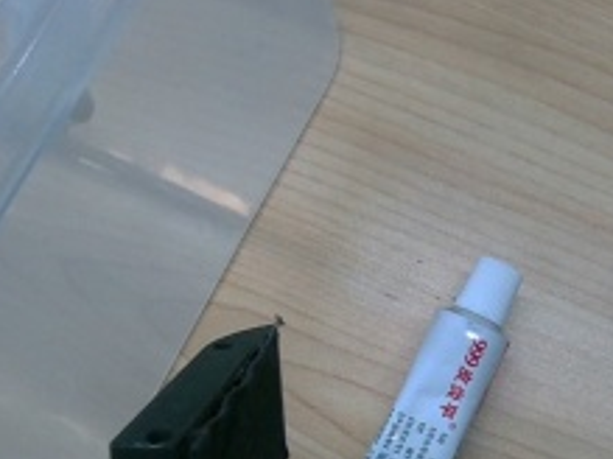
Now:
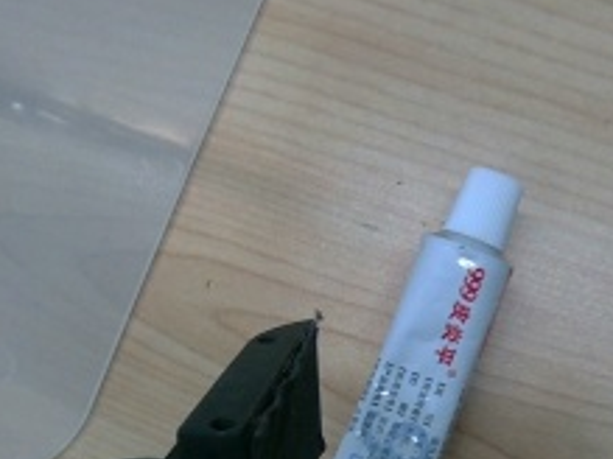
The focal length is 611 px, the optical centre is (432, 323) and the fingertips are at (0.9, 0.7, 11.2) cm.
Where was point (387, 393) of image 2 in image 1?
[397, 438]
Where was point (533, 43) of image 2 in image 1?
[539, 157]
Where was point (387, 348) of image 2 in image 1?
[400, 400]
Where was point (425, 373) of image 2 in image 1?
[430, 423]
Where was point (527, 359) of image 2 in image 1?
[516, 420]
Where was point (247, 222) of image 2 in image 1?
[287, 283]
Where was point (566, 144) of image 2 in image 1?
[561, 242]
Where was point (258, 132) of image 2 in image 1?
[304, 210]
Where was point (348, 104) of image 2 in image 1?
[381, 193]
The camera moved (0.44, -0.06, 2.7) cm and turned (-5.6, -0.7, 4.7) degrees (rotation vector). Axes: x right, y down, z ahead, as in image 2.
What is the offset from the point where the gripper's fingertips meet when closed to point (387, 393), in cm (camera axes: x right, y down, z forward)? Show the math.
In image 1: (397, 438)
Lens distortion: small
With the camera's turn undone = (397, 438) rotated by (5.6, 0.7, -4.7) degrees = (412, 379)
Parallax in x = 412 - 387 = 25 px
Pixels from centre = 412 - 432 = -20 px
Depth = (focal length * move right - pixels from centre * move ahead) / parallax = (611 * 0.44 - (-20) * 2.7) / 25 = (268.84 - (-54)) / 25 = 322.84 / 25 = 12.9 cm
Right of the camera = (x - centre x) * depth / focal length = (387 - 432) * 12.9 / 611 = -1.0 cm
Down from the camera = (y - centre y) * depth / focal length = (393 - 323) * 12.9 / 611 = 1.5 cm
Offset = (right, down, depth) - fingertips = (-1.0, 1.5, 12.9) - (0.9, 0.7, 11.2) = (-1.9, 0.8, 1.7) cm
Is that point where the fingertips would close? maybe
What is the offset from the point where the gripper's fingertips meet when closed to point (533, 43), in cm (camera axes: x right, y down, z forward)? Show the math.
In image 1: (539, 157)
Lens distortion: small
With the camera's turn undone = (539, 157) rotated by (5.6, 0.7, -4.7) degrees = (533, 82)
Parallax in y = 82 - 43 = 39 px
Pixels from centre = 82 - 323 = -241 px
Depth = (focal length * move down - pixels from centre * move ahead) / parallax = (611 * (-0.06) - (-241) * 2.7) / 39 = (-36.66 - (-650.7)) / 39 = 614.04 / 39 = 15.7 cm
Right of the camera = (x - centre x) * depth / focal length = (533 - 432) * 15.7 / 611 = 2.6 cm
Down from the camera = (y - centre y) * depth / focal length = (43 - 323) * 15.7 / 611 = -7.2 cm
Offset = (right, down, depth) - fingertips = (2.6, -7.2, 15.7) - (0.9, 0.7, 11.2) = (1.7, -7.9, 4.5) cm
Is that point where the fingertips would close? no
